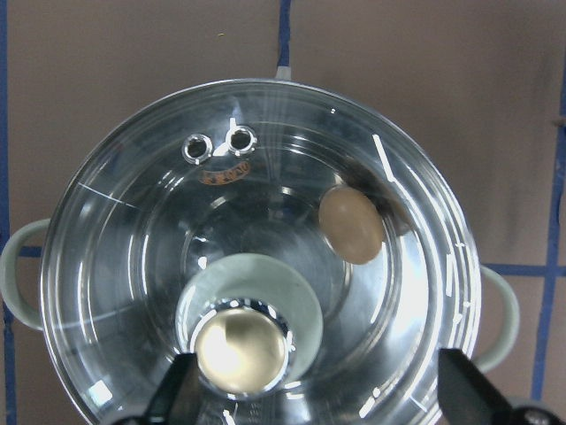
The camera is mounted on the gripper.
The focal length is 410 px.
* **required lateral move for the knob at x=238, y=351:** left
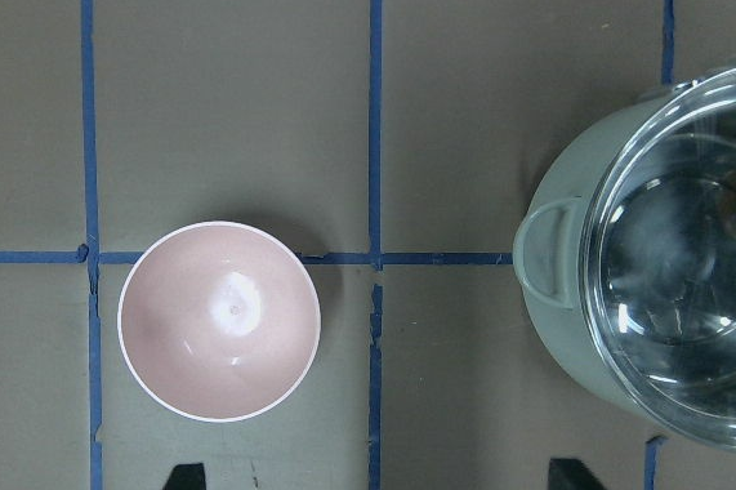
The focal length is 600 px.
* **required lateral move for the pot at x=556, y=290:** right
